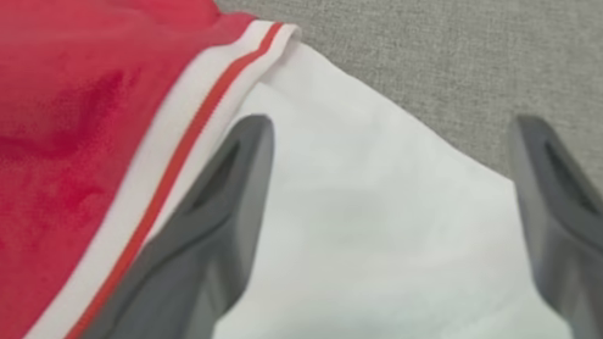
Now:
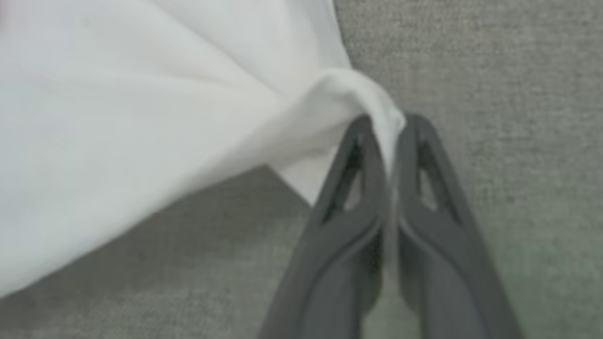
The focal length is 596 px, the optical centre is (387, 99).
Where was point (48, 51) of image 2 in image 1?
out of view
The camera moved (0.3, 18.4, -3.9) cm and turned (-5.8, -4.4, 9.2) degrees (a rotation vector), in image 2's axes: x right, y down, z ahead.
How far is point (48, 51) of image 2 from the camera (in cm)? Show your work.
In image 1: out of view, so can't triangulate
Estimated depth ≈ 15.5 cm
